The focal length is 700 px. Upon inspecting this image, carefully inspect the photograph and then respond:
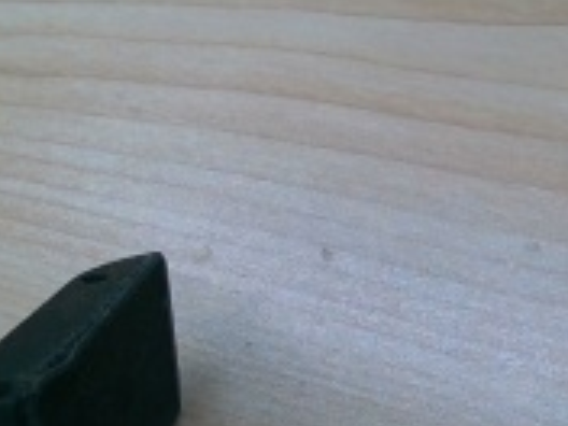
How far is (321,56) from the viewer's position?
136mm

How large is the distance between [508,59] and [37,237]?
0.291 feet

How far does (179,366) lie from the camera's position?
10.6 centimetres

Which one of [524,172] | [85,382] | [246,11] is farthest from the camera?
[246,11]

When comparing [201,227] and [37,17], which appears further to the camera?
[37,17]

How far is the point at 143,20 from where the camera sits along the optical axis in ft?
0.478

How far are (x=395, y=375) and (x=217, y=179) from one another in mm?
46

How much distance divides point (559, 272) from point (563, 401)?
0.021 meters

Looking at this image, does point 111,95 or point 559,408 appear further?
point 111,95

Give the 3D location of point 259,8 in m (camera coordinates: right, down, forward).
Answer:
(-0.004, -0.040, 0.144)

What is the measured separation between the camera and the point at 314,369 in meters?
0.103

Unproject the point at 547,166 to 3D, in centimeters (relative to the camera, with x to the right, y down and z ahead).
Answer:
(4.5, -0.8, 11.7)

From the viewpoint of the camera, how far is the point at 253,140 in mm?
127

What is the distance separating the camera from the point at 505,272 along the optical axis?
0.107 metres

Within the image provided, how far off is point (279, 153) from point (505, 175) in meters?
0.039

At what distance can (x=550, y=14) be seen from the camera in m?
0.135

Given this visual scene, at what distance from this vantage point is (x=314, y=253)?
4.46 inches

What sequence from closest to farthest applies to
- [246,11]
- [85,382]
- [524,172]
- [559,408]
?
[85,382] < [559,408] < [524,172] < [246,11]

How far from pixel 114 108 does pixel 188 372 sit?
0.176 feet

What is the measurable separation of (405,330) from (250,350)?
2.3 cm

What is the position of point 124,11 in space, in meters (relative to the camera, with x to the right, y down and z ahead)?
(-0.030, -0.039, 0.148)

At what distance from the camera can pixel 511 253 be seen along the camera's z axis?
109 mm
